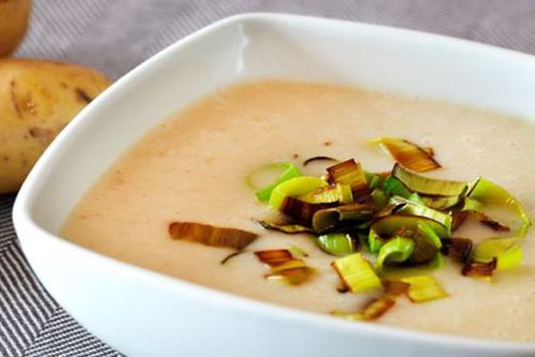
### The charred leek piece at [210, 235], length end to end?
close to 27 millimetres

### Please estimate the real-world length of the chopped green onion piece at [405, 225], taking its longest visible dimension.
Estimated 23 millimetres.

### distance from camera to the charred leek piece at [210, 235]?
About 550 millimetres from the camera.

### What's the distance to the chopped green onion piece at [405, 225] from the camera position?
Estimated at 548 millimetres.

